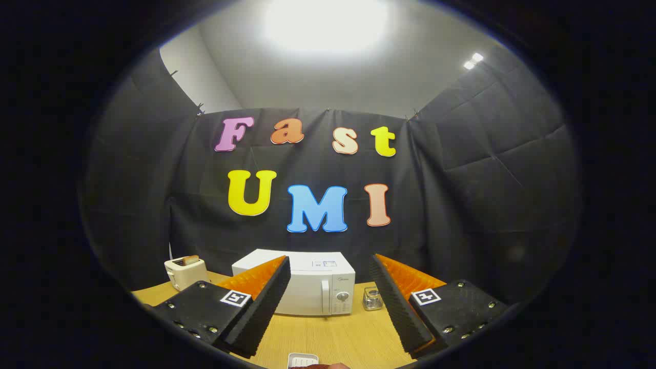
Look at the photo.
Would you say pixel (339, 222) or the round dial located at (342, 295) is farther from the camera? Pixel (339, 222), it's more distant.
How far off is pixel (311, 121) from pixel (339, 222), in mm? roughly 821 millimetres
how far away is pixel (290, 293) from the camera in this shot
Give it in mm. That's 417 millimetres.
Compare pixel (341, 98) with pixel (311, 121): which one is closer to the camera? Pixel (311, 121) is nearer.
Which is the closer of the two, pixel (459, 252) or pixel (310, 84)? Pixel (459, 252) is closer.
